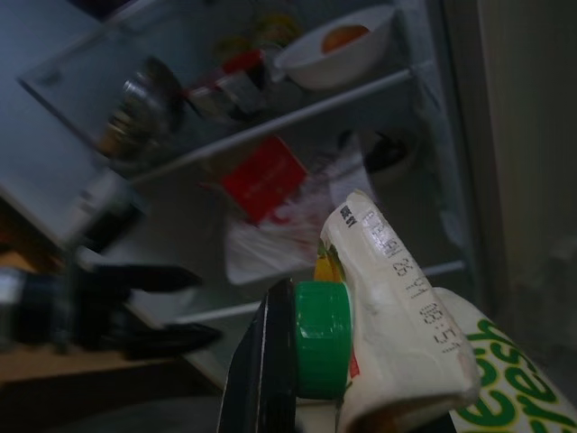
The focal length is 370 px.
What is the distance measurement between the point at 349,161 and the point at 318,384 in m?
0.442

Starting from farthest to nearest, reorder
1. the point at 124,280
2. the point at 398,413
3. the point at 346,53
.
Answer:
the point at 346,53 > the point at 124,280 > the point at 398,413

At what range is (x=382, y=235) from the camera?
77mm

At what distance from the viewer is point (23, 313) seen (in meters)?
0.254

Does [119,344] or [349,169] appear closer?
[119,344]

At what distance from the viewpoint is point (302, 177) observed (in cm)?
53.3

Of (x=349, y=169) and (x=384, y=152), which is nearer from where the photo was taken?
(x=349, y=169)

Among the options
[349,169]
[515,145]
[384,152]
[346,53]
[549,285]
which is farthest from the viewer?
[384,152]

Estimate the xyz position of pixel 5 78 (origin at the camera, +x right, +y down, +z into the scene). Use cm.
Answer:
(-33.5, -15.8, 43.1)

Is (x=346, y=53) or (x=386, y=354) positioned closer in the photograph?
(x=386, y=354)

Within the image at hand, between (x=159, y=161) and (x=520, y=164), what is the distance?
1.398ft

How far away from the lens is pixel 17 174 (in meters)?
0.429

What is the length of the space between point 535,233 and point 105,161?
0.467 m

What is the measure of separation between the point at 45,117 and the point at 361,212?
517 mm

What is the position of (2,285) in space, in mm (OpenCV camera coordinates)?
(-200, 52, 254)

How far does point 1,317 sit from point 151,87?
0.311m

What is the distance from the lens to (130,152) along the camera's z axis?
18.45 inches

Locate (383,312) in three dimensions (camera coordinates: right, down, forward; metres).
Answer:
(0.018, 0.019, 0.068)

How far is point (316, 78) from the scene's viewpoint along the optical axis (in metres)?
0.431

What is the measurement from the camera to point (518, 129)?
20.0 cm

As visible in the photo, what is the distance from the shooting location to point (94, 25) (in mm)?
407

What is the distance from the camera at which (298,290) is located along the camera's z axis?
80 millimetres

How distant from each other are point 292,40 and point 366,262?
0.561 meters
